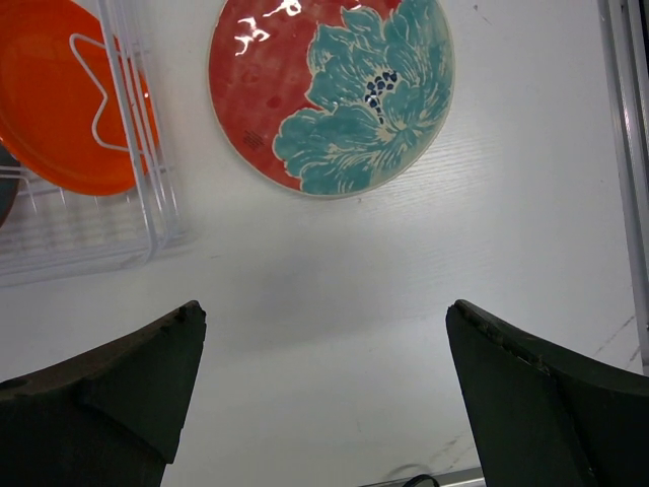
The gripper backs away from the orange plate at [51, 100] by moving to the right.
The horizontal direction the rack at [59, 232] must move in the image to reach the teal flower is right.
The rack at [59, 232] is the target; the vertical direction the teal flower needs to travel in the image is down.
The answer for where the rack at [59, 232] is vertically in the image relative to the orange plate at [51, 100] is down.
